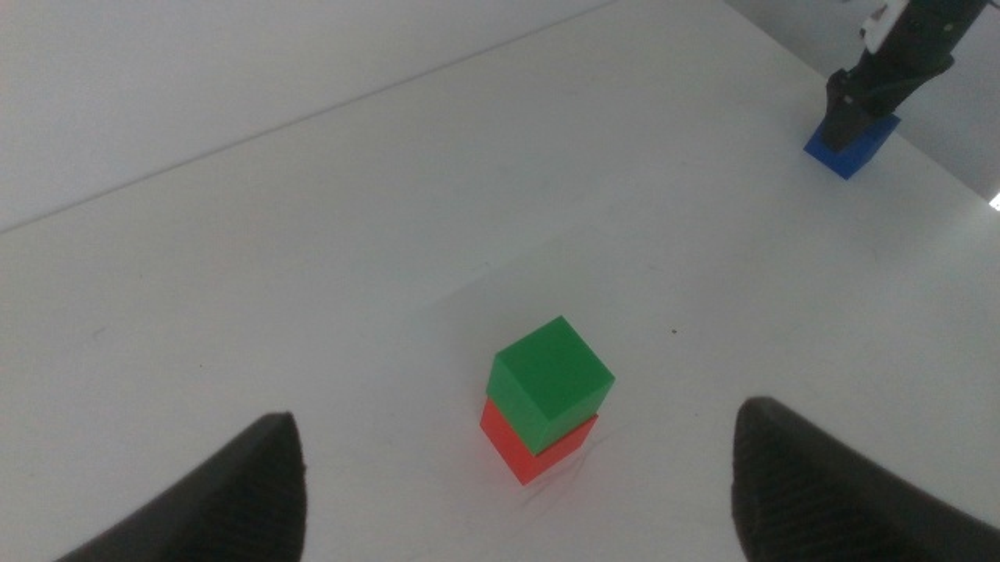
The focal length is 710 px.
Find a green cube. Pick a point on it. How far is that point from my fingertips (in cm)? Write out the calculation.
Where the fingertips would meet: at (523, 465), depth ≈ 11.9 cm
Green cube: at (550, 377), depth ≈ 39.9 cm
Ahead = object depth - fingertip depth = 39.9 - 11.9 = 28.0 cm
Right of the fingertips ≈ 2.5 cm
Down from the fingertips ≈ 2.3 cm
Straight-line distance = √(ahead² + right² + down²) = √(28.0² + 2.5² + 2.3²) = 28.2 cm
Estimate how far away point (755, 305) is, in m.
0.594
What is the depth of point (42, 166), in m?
0.511
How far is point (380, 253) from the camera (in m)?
0.603
